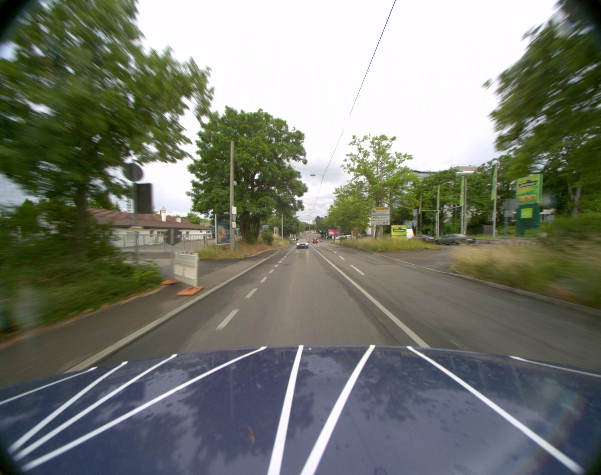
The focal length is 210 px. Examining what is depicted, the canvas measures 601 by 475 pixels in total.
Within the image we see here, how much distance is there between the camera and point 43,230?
261 inches

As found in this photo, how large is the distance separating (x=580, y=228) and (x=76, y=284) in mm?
14443

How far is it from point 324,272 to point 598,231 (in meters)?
9.04

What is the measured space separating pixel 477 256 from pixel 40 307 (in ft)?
42.8

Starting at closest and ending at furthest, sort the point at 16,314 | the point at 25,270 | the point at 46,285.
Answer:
the point at 16,314
the point at 46,285
the point at 25,270

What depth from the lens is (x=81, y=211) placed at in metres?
5.85

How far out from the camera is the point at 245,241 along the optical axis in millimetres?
23183

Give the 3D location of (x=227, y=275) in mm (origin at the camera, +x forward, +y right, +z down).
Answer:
(9498, -3339, 1619)

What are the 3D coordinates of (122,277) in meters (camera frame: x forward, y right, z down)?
(6.26, -5.30, 1.11)

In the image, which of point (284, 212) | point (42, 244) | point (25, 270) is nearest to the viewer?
point (25, 270)

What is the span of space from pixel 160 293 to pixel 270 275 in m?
4.26

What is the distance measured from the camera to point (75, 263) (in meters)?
5.84

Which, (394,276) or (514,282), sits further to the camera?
(394,276)

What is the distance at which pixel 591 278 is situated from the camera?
4419mm

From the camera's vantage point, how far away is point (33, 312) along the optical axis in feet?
12.5

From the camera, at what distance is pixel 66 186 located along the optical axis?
5.76 meters

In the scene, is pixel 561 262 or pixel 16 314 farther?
pixel 561 262

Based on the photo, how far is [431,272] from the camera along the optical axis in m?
9.57

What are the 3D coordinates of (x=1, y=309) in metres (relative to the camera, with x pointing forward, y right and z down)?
(3.62, -5.15, 1.20)

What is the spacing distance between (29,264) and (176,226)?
105 ft

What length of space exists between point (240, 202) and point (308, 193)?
24.6 feet

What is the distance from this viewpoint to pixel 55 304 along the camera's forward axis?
4.19 meters

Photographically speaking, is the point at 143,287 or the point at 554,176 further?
the point at 554,176
